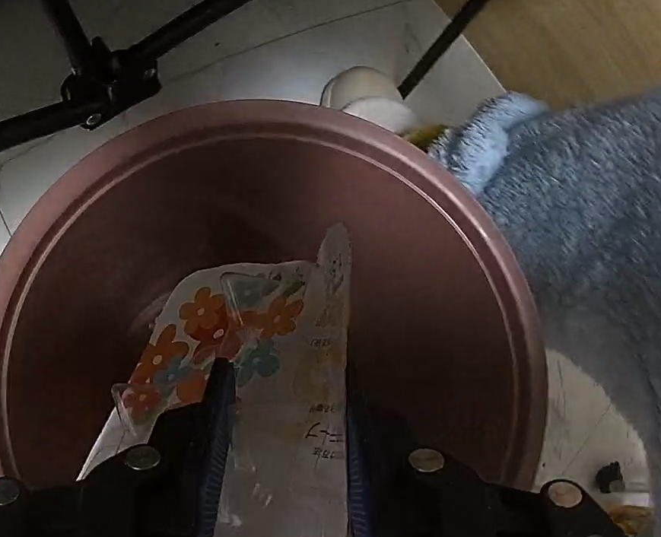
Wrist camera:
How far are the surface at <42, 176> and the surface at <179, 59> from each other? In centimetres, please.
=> 24.1 cm.
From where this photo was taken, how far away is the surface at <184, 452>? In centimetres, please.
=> 7.9 cm.
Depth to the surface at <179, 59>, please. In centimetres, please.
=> 55.9 cm.
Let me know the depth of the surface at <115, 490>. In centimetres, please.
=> 6.4 cm.
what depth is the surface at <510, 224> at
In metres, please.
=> 0.292 m.
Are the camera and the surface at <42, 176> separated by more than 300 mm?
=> Yep.
